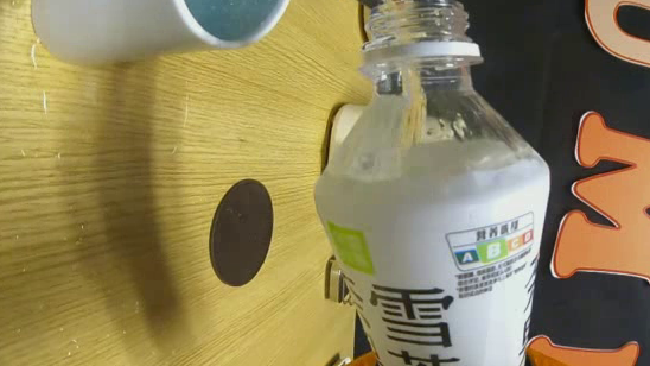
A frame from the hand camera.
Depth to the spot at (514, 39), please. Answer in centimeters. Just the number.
67.2
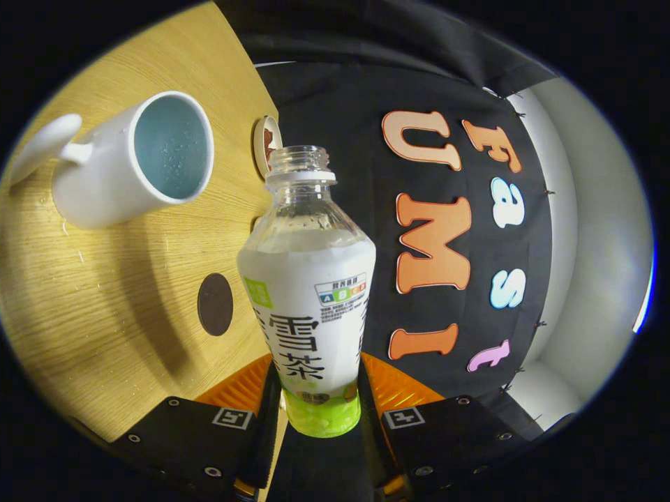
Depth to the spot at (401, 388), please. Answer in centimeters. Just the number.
9.3
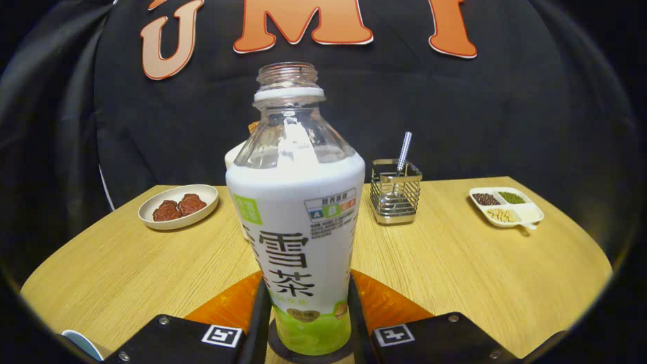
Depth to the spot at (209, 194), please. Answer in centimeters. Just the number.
52.4
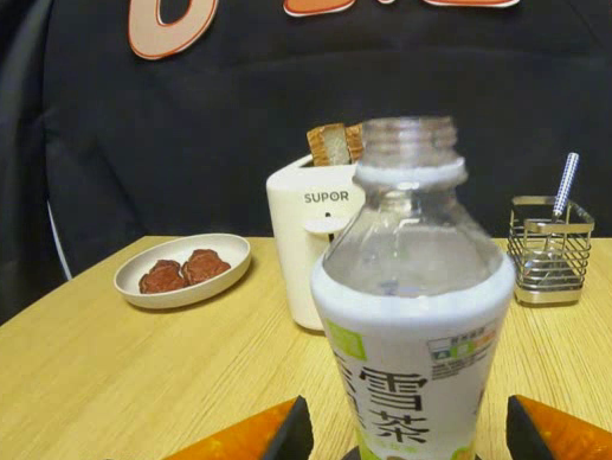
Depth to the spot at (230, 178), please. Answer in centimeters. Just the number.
72.3
